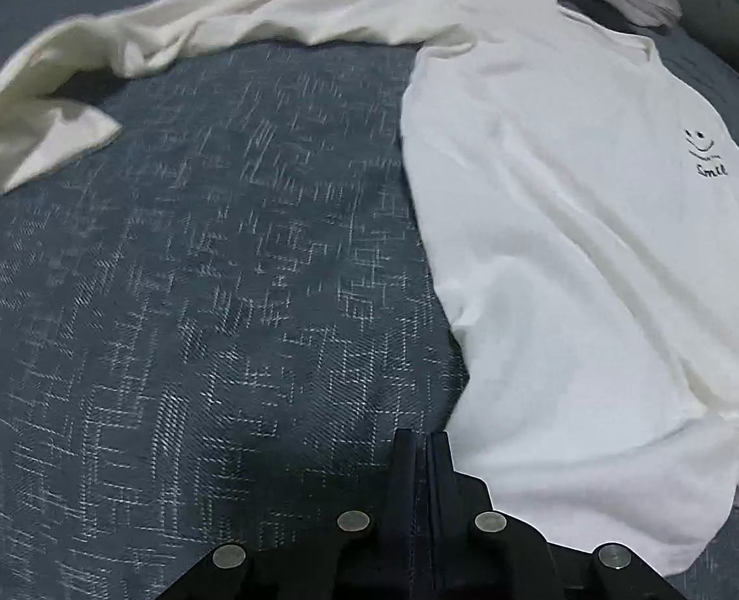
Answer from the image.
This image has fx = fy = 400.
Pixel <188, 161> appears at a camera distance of 0.179 meters.
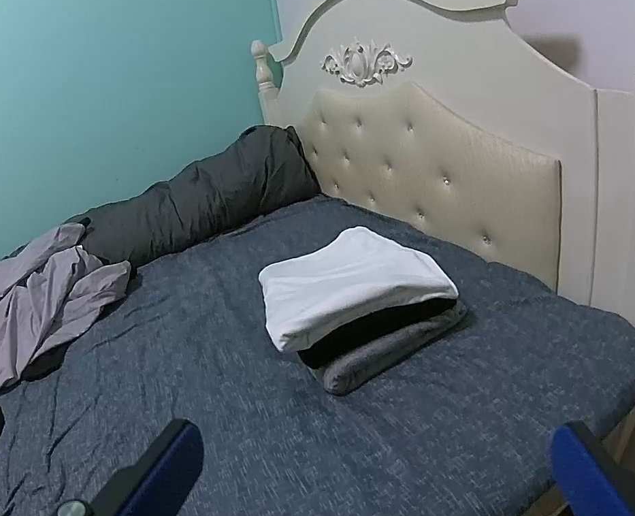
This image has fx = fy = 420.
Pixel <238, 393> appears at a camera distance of 0.561 meters.
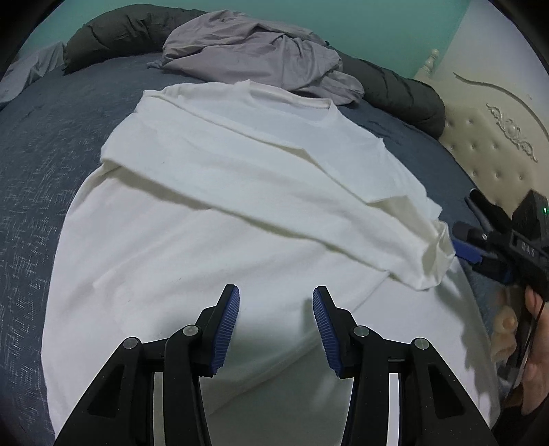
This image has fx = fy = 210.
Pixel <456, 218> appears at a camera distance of 0.361 meters.
